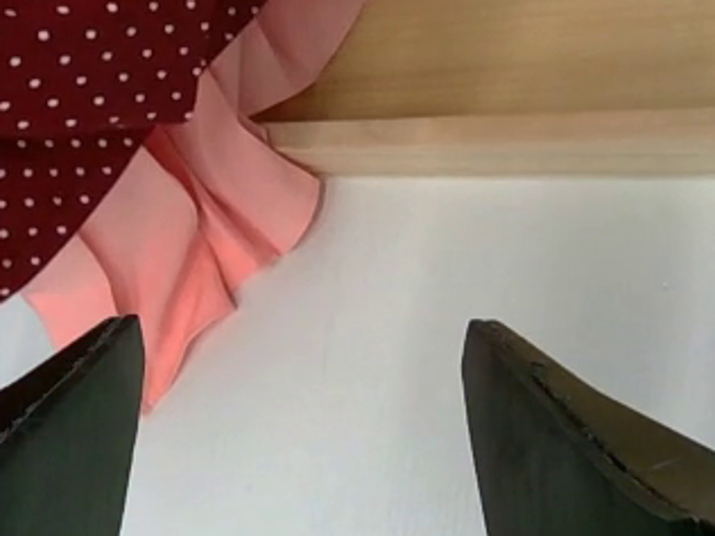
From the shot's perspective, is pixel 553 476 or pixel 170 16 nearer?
pixel 553 476

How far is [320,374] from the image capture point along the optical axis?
0.53 meters

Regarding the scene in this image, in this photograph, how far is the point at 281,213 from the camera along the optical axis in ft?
1.79

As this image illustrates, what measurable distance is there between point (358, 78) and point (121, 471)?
18.15 inches

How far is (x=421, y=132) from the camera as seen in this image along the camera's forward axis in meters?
0.47

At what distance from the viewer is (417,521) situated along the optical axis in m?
0.48

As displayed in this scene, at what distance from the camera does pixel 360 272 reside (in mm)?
536

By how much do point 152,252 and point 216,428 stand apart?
0.12m

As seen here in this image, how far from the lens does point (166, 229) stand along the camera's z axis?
54.0cm

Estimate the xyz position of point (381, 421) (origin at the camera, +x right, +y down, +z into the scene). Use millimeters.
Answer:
(13, 87, 506)

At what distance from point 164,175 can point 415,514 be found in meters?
0.24

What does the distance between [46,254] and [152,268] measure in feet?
0.62

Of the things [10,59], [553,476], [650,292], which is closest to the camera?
[553,476]

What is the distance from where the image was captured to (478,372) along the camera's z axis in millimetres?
139

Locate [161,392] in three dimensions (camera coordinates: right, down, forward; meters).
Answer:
(-0.131, 0.083, 0.586)

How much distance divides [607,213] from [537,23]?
124mm

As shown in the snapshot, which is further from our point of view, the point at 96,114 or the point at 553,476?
the point at 96,114

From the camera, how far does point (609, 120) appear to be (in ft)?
1.40

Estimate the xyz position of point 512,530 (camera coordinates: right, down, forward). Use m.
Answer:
(0.021, 0.035, 0.121)

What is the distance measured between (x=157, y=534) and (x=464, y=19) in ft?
1.24

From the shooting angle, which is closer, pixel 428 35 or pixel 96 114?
pixel 96 114

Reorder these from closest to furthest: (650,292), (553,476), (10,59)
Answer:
(553,476)
(10,59)
(650,292)

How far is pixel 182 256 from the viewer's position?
55.7 cm
